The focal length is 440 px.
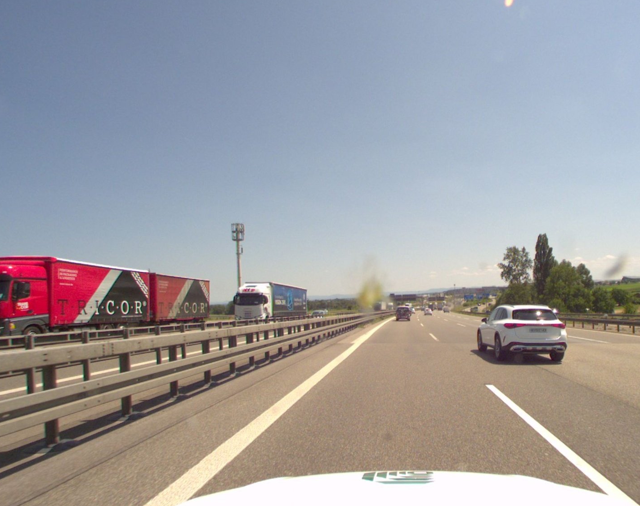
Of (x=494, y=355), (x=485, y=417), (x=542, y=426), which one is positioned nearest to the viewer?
(x=542, y=426)

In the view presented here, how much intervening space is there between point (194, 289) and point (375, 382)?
2944 cm

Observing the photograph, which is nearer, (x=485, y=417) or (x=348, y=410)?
(x=485, y=417)

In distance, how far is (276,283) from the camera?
4274cm

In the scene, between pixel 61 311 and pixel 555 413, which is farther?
pixel 61 311

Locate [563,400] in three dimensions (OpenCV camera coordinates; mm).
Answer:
(3968, 2342, 6346)

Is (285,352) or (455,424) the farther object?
(285,352)

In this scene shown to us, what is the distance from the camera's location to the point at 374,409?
20.8 ft

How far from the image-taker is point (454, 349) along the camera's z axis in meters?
15.1

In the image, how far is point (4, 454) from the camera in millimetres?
5117

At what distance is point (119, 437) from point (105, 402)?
46cm

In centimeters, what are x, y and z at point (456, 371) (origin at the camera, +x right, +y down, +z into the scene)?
(329, 277, 982)

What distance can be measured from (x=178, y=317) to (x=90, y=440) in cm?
2905

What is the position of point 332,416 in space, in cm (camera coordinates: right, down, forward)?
(20, 228, 602)

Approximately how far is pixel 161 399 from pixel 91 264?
19802 mm

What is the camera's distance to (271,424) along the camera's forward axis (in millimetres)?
5780

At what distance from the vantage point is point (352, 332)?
2750 cm

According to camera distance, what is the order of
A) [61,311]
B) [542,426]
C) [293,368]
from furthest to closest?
[61,311] > [293,368] > [542,426]

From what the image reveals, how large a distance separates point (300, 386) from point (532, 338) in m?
5.74

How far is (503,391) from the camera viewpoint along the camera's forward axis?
721 centimetres

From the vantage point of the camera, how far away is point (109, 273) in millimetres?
26698

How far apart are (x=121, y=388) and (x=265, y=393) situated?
2.70m

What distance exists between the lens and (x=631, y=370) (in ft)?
29.8
